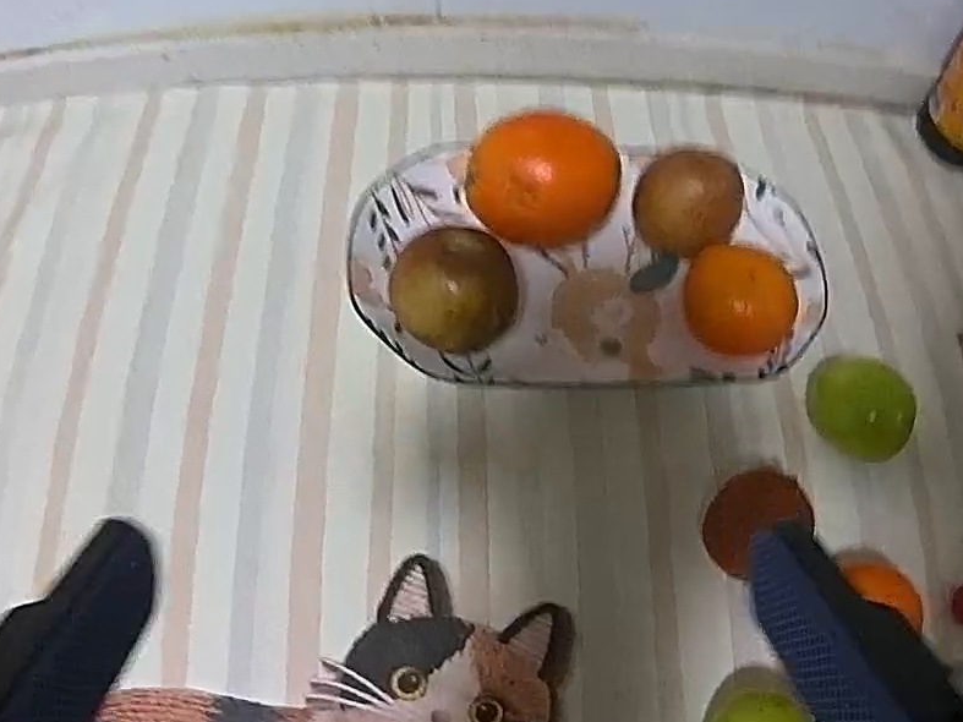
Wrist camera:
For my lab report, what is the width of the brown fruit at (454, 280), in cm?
6.3 centimeters or so.
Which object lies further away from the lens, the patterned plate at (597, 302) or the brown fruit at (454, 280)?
The patterned plate, by depth.
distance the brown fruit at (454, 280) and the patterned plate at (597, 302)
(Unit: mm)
Around 99 millimeters, point to point.
